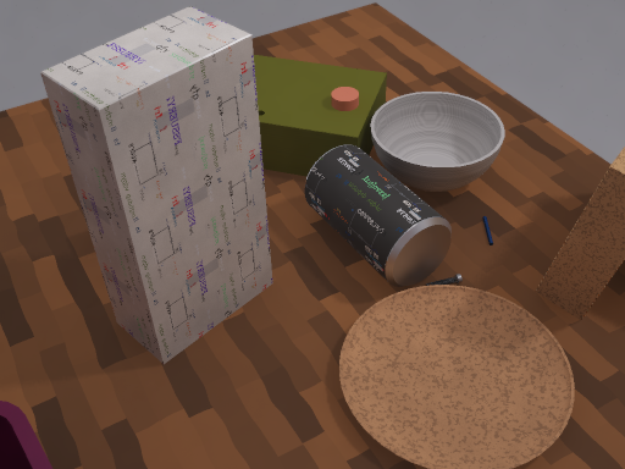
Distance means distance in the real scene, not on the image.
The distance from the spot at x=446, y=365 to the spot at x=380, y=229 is 0.112 m.
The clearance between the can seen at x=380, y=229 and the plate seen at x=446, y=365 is 0.006 m.
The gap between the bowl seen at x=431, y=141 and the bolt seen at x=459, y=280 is 0.088 m.
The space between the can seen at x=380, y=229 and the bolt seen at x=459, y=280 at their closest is 0.005 m.
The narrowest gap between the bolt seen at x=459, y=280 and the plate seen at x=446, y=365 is 0.008 m.
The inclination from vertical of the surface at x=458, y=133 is 36°.
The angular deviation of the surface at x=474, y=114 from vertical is 13°.
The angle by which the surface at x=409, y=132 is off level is 53°.
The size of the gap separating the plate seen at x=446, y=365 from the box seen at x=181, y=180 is 0.082 m.
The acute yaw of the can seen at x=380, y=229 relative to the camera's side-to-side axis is 57°.
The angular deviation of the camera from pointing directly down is 47°.
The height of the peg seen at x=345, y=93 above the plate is 0.011 m.
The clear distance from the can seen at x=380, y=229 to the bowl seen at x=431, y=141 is 0.012 m.
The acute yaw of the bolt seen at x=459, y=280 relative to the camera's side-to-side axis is 17°.
